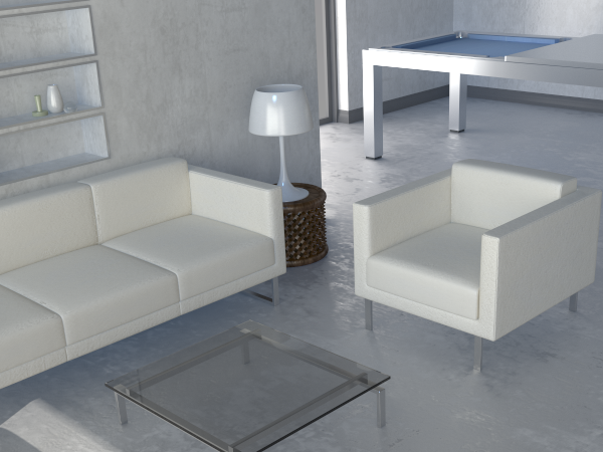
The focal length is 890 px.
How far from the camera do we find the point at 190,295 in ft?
12.8

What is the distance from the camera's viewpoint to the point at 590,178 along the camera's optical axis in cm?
615

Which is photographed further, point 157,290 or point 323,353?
point 157,290

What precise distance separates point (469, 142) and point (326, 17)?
1734 millimetres

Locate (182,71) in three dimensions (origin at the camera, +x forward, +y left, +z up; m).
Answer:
(4.69, 0.62, 0.80)

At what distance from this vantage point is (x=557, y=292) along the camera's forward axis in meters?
3.81

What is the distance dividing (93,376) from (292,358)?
0.92 metres

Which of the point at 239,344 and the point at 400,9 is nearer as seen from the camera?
the point at 239,344

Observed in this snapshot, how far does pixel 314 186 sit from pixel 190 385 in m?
2.02

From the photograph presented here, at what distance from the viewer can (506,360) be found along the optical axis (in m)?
3.71

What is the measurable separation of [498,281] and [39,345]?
179 centimetres

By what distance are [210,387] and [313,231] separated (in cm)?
175

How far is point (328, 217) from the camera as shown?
5614 mm

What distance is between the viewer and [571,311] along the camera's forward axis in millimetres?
4128

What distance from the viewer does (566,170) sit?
637cm

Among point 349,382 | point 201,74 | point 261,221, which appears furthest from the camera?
point 201,74

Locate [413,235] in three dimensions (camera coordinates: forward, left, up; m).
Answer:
(4.11, -0.52, -0.05)

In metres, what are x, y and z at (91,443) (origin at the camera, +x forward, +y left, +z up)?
(3.23, 0.77, -0.80)

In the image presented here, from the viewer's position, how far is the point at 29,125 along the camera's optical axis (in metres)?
4.13

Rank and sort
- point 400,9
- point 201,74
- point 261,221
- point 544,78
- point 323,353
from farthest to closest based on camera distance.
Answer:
point 400,9 > point 544,78 > point 201,74 > point 261,221 > point 323,353

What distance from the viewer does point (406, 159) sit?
686 cm

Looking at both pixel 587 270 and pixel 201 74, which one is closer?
pixel 587 270

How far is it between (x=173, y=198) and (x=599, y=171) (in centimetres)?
328
